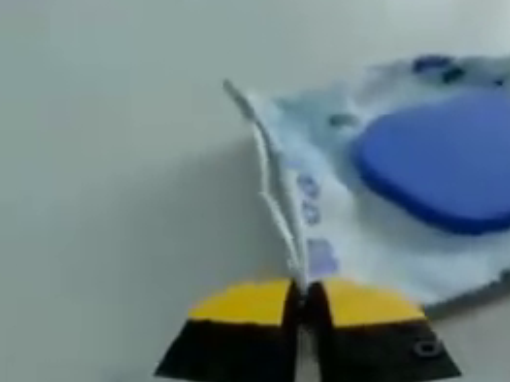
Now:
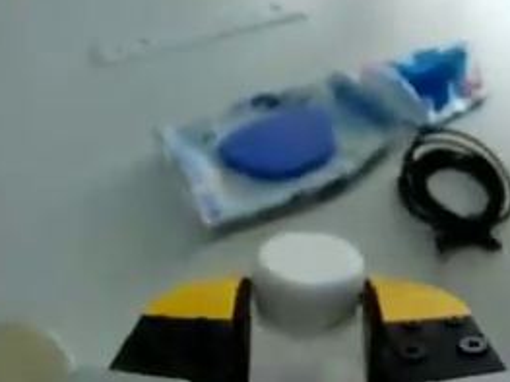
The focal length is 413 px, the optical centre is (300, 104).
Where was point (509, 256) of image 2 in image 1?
out of view
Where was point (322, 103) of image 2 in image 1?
out of view
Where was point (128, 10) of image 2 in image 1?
out of view
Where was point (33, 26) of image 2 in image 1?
out of view
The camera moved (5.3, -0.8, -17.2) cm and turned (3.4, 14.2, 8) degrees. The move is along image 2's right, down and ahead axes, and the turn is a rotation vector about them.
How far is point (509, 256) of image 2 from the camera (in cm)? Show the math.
Same point in image 1: out of view, so can't triangulate
Depth by eye ≈ 29.4 cm
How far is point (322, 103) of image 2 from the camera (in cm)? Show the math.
Same point in image 1: out of view, so can't triangulate
Depth by eye ≈ 41.0 cm
